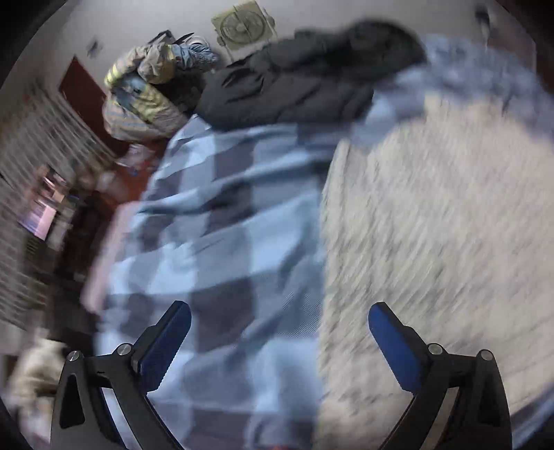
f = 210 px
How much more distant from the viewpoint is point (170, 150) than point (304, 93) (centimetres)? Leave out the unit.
17.9

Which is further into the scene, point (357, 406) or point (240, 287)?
point (240, 287)

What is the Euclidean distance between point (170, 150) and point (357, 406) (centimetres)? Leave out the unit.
66.1

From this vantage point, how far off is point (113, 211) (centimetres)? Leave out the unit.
156.7

